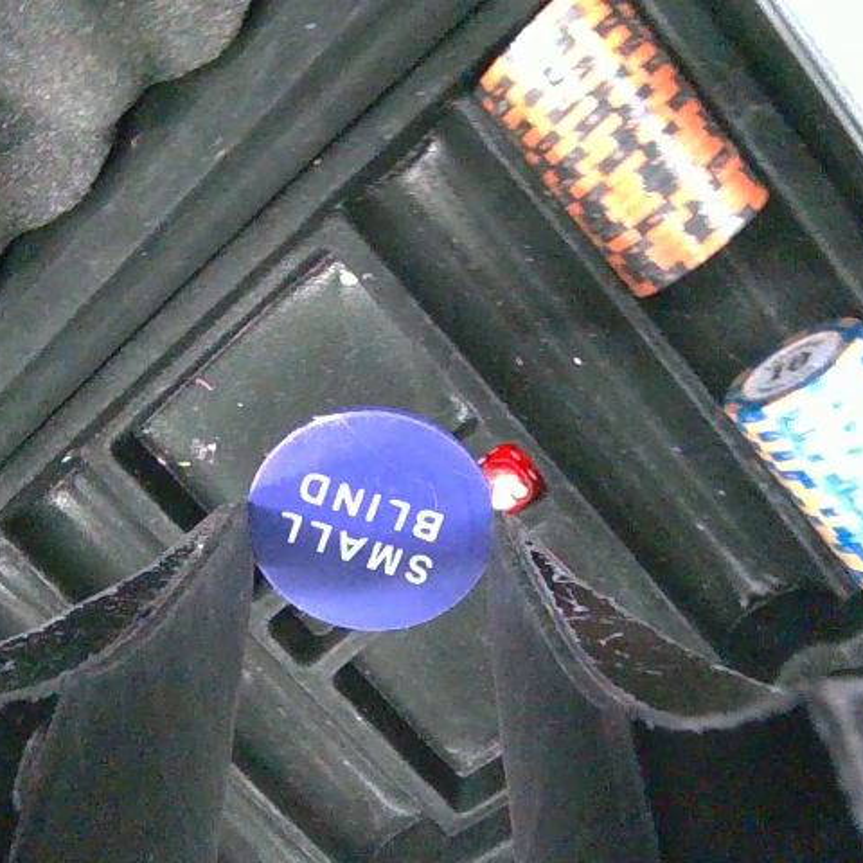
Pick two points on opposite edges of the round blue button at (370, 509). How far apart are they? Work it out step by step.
Real size ≈ 4.2 cm
Endpoints: (364, 408), (379, 629)
Size in pixels = √((379 − 364)² + (629 − 408)²) = 222 px
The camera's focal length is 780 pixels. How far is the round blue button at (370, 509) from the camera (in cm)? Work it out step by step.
Depth = focal length × real size ÷ size in pixels = 780 × 4.2 ÷ 222 = 14.8 cm
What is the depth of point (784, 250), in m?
0.204
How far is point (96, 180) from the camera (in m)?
0.188
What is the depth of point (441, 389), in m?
0.236
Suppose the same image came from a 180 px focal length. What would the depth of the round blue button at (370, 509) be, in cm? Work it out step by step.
Depth = focal length × real size ÷ size in pixels = 180 × 4.2 ÷ 222 = 3.4 cm
